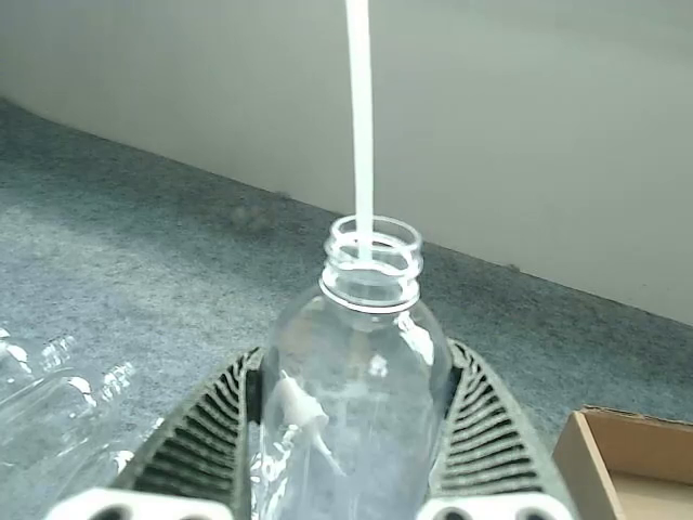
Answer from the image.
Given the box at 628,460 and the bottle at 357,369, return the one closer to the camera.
The bottle.
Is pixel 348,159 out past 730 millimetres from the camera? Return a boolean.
False
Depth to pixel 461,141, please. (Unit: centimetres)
About 43.4 centimetres.
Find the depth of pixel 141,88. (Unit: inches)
About 21.0 inches.
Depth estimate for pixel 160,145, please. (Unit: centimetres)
About 55.7 centimetres.
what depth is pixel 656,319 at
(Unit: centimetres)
About 42.6 centimetres.
